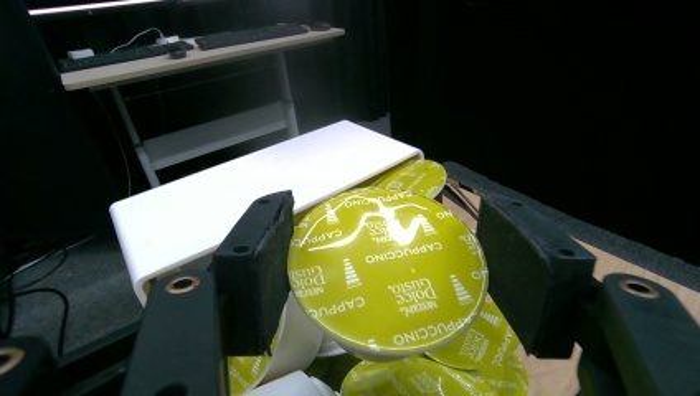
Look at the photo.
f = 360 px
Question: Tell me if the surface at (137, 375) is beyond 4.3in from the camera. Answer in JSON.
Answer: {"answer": false}

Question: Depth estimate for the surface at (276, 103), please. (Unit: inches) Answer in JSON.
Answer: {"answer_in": 74.6}

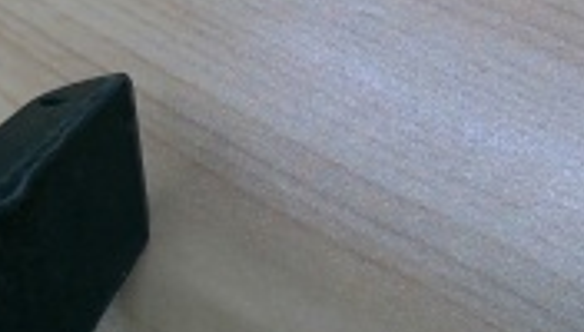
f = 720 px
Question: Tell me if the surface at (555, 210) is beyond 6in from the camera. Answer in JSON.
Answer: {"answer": false}

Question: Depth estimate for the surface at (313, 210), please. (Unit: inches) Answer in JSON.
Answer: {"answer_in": 4.1}

